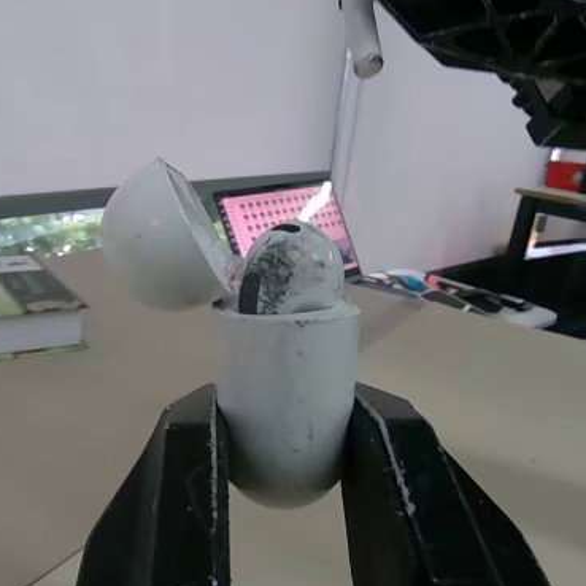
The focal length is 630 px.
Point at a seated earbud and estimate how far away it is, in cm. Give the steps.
Position in the image: (277, 269)
Endpoints: (243, 268), (342, 268)
Size in pixels = 342 - 243 = 99 px
Actual size ≈ 1.3 cm
Depth = focal length * actual size / size in pixels = 630 * 1.3 / 99 = 8.3 cm
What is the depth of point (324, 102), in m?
1.092
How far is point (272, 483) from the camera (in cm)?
8.3
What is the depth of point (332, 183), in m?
1.150
